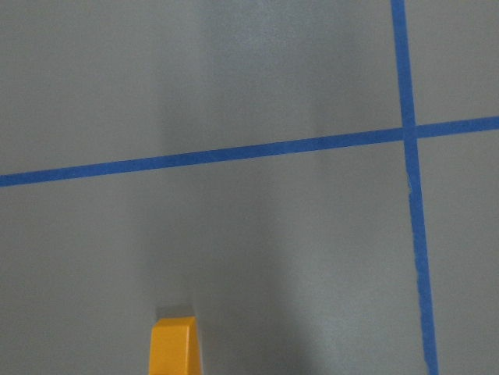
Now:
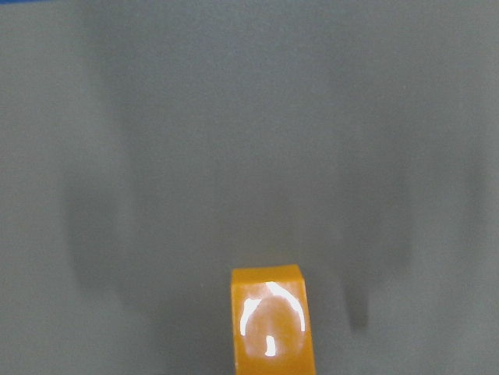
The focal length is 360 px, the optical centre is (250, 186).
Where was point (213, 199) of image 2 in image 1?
[147, 280]
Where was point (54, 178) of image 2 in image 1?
[68, 269]
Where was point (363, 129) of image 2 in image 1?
[224, 241]
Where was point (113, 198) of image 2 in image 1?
[96, 279]
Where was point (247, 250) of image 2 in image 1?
[166, 308]
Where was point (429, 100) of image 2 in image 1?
[259, 225]
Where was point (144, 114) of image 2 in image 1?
[111, 236]
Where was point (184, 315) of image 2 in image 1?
[134, 343]
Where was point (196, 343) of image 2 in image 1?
[141, 360]
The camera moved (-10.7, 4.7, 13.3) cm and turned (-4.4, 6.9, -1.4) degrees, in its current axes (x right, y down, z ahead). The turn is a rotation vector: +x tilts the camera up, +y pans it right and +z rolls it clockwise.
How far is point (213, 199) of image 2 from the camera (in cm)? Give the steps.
Same point in image 1: (147, 280)
Lens distortion: small
Corrected for the turn = (147, 280) rotated by (4.4, -6.9, 1.4) degrees = (98, 251)
Shift in x = 98 - 213 = -115 px
Pixels from centre = 98 - 250 = -152 px
Depth = (focal length · move right - pixels from centre · move ahead) / shift = (360 · (-10.7) - (-152) · 13.3) / (-115) = (-3852 - (-2021.6)) / (-115) = -1830.4 / (-115) = 15.9 cm
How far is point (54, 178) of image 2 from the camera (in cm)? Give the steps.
Same point in image 1: (68, 269)
Lens distortion: small
Corrected for the turn = (68, 269) rotated by (4.4, -6.9, 1.4) degrees = (11, 240)
Shift in y = 240 - 178 = 62 px
Pixels from centre = 240 - 186 = 54 px
Depth = (focal length · move down - pixels from centre · move ahead) / shift = (360 · 4.7 - 54 · 13.3) / 62 = (1692 - 718.2) / 62 = 973.8 / 62 = 15.7 cm
